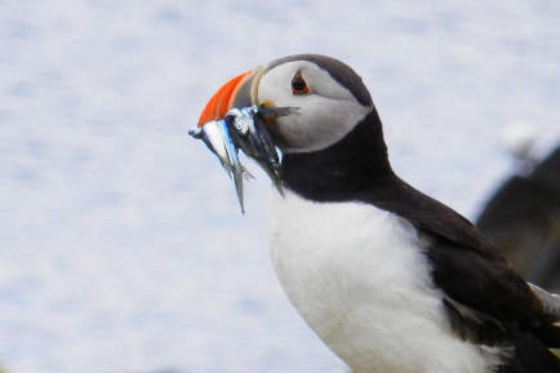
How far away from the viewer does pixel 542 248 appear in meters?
38.4

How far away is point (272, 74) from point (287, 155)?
0.32m

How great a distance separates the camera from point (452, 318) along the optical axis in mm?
9840

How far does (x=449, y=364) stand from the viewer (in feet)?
32.3

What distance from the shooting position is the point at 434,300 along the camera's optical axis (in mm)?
9707

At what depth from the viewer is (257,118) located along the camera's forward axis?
9.93 meters

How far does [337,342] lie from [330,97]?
2.74 ft

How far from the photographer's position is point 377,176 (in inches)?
399

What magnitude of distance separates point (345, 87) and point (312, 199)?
394mm

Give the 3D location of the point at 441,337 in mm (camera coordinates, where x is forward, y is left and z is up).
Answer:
(9806, -535, -499)

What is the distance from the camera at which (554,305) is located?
34.6 ft

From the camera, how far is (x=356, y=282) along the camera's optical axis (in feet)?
31.6

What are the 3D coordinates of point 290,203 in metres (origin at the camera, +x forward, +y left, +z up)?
(10.02, -0.04, -0.06)

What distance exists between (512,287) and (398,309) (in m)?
0.50

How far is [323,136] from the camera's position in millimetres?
9959

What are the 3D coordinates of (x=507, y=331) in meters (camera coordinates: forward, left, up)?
(10.20, -0.78, -0.50)

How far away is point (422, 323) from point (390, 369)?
0.31 metres

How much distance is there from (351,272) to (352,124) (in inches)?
22.8
